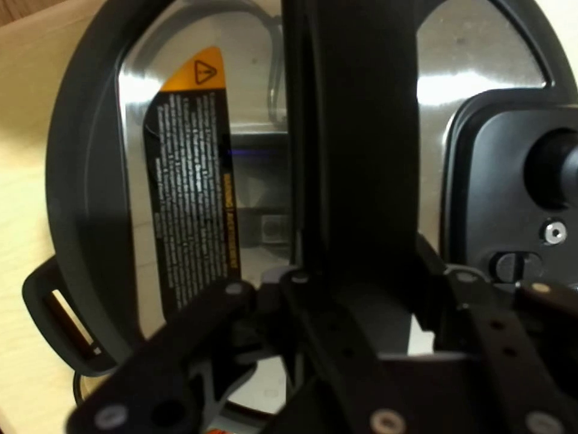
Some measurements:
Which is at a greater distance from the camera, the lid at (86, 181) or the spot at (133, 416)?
The lid at (86, 181)
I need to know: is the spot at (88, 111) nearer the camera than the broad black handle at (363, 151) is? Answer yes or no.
No
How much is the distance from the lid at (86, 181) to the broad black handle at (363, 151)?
11.3 cm
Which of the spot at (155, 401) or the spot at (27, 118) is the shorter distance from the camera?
The spot at (155, 401)
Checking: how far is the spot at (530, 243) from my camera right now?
19.1 cm
